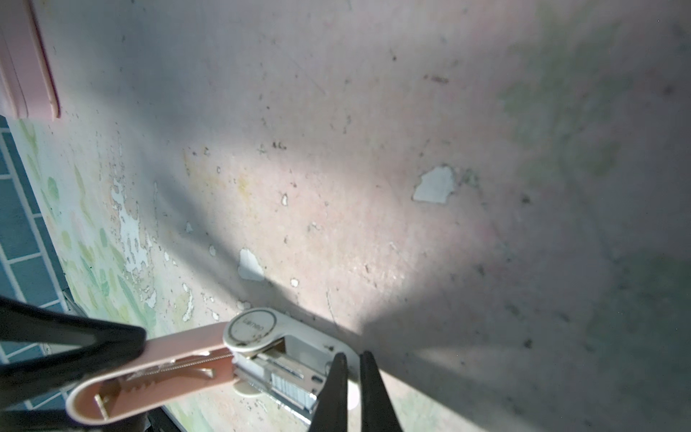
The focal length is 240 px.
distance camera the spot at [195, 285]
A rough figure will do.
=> 164 mm
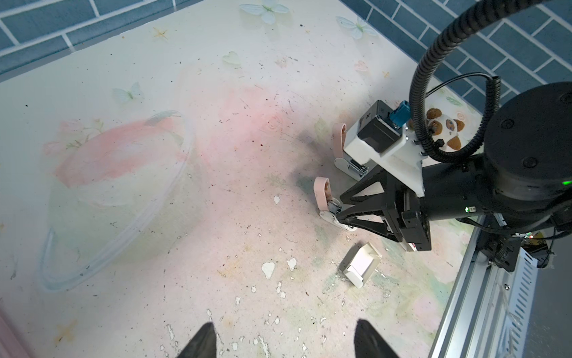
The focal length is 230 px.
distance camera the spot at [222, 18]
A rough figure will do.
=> 513 mm
